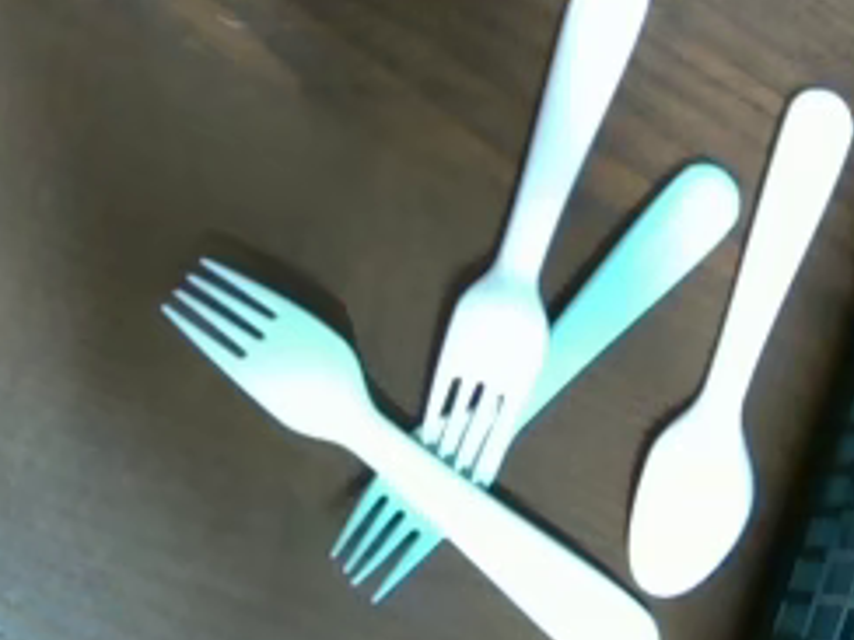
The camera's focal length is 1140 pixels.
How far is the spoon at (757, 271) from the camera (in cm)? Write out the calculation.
Actual span ≈ 15.8 cm
Edge pixels: (665, 595), (810, 87)
Apparent span = √((810 − 665)² + (595 − 87)²) = 528 px
Depth = focal length × actual span ÷ apparent span = 1140 × 15.8 ÷ 528 = 34.1 cm
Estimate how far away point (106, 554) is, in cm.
27.9
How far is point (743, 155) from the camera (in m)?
0.338
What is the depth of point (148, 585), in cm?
28.1
